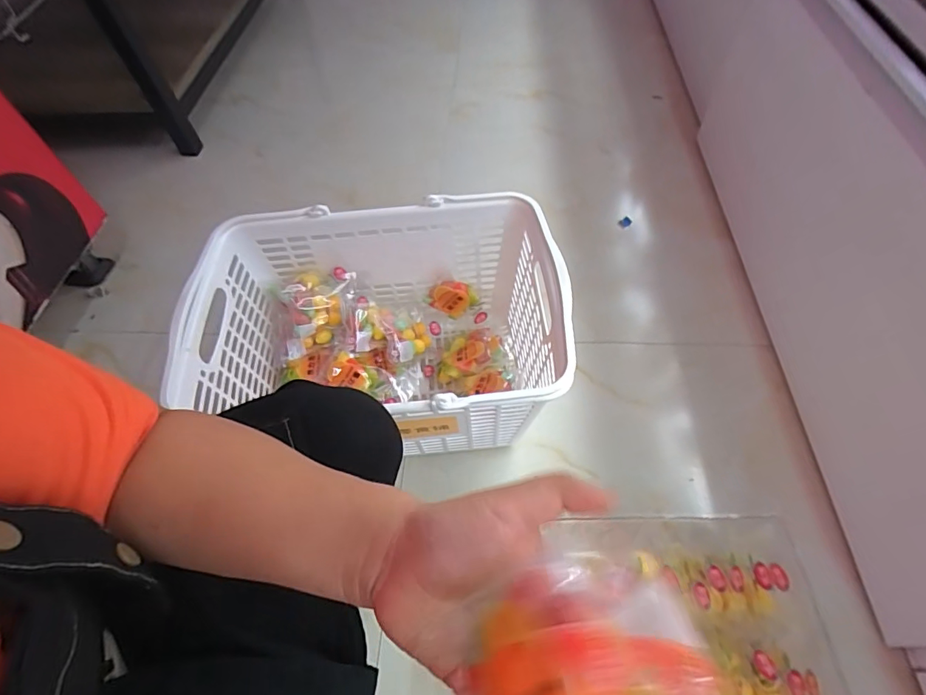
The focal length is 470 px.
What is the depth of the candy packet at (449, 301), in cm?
72.9
